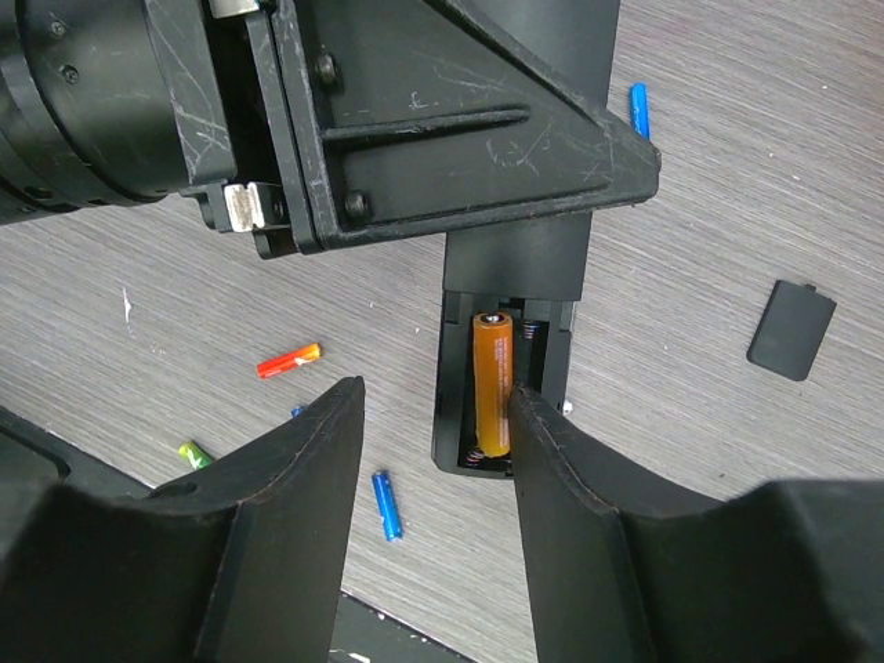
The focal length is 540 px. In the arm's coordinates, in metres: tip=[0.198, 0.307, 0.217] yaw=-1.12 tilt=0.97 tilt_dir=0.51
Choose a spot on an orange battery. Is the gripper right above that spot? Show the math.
Orange battery: at (492, 328)
Going straight down, the gripper lands at: (435, 395)
Gap right in the picture ≈ 0.015 m
Gap up in the picture ≈ 0.018 m
Picture right, in the arm's axes = (cos(yaw), sin(yaw)) = (cos(-1.12), sin(-1.12)) = (0.436, -0.900)
Picture up, in the arm's axes = (-sin(yaw), cos(yaw)) = (0.900, 0.436)
Move = gap right × picture right + gap up × picture up = 0.015 × (0.436, -0.900) + 0.018 × (0.900, 0.436) = (0.023, -0.006) m
New position = tip + move = (0.198, 0.307) + (0.023, -0.006) = (0.221, 0.301) m
Distance to move = √(0.023² + (-0.006)²) = 0.024 m
Lined up (within 0.02 m)? 0.024 ≥ 0.02, so no
